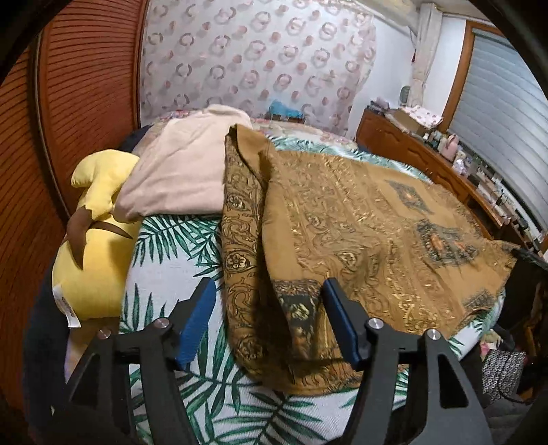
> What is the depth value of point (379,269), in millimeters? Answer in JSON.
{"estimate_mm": 184}
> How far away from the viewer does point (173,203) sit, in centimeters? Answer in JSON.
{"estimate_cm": 20.2}
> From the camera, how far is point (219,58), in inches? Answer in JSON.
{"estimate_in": 54.3}
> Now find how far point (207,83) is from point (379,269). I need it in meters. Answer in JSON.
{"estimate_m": 2.033}
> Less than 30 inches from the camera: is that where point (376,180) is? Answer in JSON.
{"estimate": true}
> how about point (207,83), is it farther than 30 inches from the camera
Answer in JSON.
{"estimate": true}
